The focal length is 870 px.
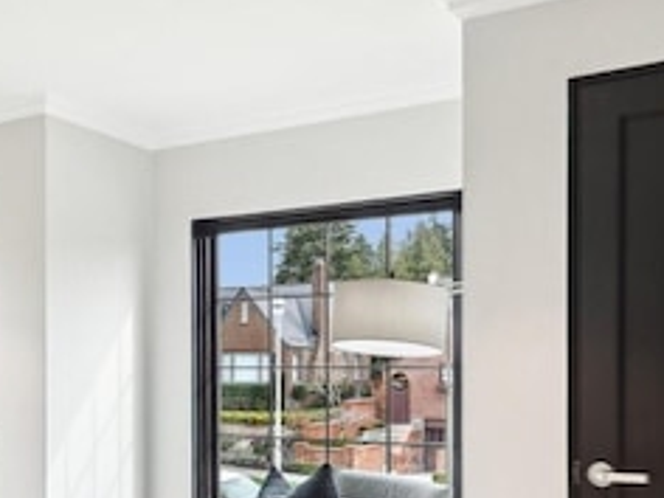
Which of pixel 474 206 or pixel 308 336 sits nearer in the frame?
pixel 474 206

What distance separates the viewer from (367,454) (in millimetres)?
3793

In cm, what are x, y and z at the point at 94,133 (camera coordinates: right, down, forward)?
(-111, -53, 401)

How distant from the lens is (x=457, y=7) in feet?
9.44

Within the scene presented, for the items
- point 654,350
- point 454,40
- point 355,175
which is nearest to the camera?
point 654,350

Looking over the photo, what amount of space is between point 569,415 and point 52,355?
2129 millimetres

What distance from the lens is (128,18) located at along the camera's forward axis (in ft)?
9.74

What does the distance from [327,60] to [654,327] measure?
1603 mm

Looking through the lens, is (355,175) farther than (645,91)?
Yes

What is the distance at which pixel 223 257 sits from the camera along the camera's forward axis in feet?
13.9

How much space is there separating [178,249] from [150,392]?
28.6 inches

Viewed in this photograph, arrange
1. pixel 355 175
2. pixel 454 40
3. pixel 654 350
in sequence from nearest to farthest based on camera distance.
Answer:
pixel 654 350 < pixel 454 40 < pixel 355 175

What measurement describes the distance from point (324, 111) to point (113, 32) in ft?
3.83

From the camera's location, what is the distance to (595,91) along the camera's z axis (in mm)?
2691

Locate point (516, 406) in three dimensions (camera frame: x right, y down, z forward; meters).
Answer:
(0.54, 0.48, 2.64)

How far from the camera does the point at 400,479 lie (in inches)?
135

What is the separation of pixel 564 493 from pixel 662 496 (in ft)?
0.83

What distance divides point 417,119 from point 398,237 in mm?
498

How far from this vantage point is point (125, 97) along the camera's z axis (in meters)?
3.78

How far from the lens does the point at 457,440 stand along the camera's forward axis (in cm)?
321

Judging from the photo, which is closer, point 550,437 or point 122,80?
point 550,437

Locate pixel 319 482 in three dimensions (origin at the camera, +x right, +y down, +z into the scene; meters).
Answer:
(-0.05, 0.88, 3.19)

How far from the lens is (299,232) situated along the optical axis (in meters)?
4.10
